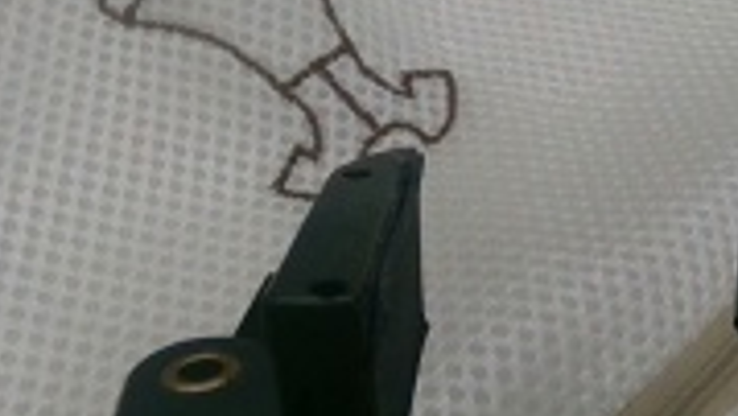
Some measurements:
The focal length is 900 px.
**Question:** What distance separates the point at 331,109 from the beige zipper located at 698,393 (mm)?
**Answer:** Somewhere around 97 mm.

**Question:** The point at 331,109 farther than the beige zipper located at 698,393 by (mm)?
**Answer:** 40 mm.

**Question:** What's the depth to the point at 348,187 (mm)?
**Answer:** 97 mm.

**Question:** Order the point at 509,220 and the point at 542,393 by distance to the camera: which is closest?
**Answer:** The point at 542,393 is nearer the lens.

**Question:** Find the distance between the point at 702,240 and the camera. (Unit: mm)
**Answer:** 175 mm.

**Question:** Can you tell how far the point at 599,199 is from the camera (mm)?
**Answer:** Looks like 183 mm.

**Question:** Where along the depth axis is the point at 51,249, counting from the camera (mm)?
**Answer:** Depth: 180 mm.

